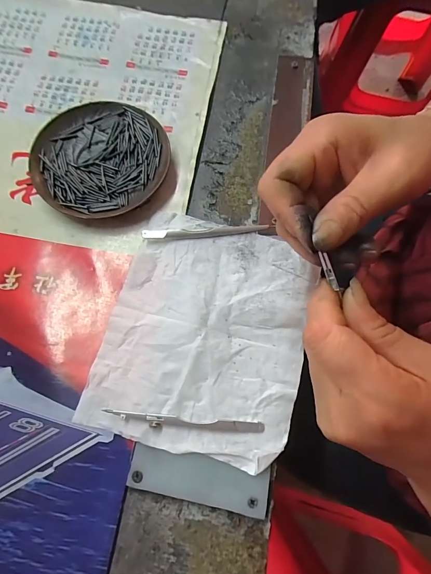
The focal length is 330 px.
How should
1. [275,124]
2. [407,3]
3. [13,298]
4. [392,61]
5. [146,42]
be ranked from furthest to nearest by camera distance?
[392,61] > [407,3] > [146,42] > [275,124] > [13,298]

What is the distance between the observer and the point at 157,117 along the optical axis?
31.7cm

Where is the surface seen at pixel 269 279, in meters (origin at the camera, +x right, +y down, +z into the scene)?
(0.042, -0.006, 0.256)

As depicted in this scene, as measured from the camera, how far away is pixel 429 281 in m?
0.260

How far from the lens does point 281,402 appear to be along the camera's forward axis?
0.763 ft

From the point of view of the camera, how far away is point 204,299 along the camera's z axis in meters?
0.249

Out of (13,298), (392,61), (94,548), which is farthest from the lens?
(392,61)

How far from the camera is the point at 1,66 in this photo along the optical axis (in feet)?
1.101

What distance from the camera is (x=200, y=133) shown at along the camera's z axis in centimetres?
30.8

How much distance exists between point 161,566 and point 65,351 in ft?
0.521

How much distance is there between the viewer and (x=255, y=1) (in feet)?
1.206

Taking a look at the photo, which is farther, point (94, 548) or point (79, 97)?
point (79, 97)

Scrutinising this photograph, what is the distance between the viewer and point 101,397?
0.239 m

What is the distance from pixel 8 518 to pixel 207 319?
0.188 m

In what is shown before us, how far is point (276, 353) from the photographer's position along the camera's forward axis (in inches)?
9.56

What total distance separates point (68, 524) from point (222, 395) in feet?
0.428

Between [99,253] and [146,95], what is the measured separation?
0.171m

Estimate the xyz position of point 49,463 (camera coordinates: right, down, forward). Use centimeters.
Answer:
(-11.6, 12.3, 22.8)

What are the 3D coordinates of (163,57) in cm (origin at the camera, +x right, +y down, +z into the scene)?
(-5.4, -23.8, 34.1)

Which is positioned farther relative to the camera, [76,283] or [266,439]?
[76,283]

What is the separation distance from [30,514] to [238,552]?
141mm

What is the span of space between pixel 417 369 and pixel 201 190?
21.6 cm

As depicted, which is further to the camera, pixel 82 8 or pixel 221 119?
pixel 82 8
